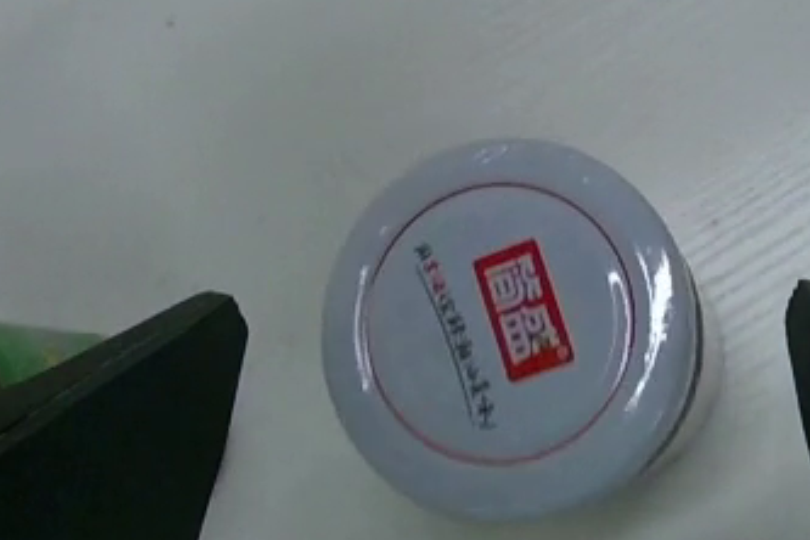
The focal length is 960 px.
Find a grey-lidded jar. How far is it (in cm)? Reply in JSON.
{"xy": [521, 349], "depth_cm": 15.0}
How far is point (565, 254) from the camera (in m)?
0.151
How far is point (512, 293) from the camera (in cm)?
15.2
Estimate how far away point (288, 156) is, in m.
0.274
